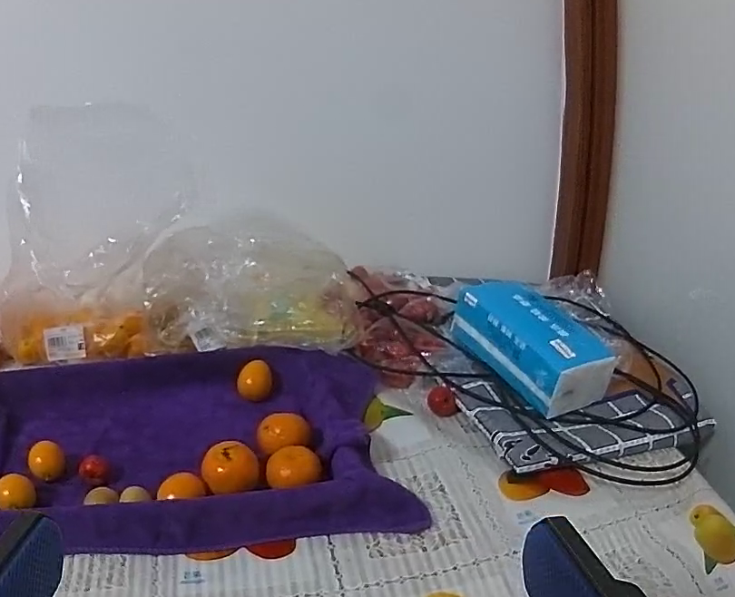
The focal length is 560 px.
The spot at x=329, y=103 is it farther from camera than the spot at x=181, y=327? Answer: yes
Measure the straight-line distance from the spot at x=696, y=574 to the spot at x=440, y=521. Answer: 8.1 inches
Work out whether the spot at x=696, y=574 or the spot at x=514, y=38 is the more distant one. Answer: the spot at x=514, y=38
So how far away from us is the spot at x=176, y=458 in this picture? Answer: 16.8 inches
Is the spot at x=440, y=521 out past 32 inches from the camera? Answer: no
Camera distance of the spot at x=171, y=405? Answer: 19.5 inches
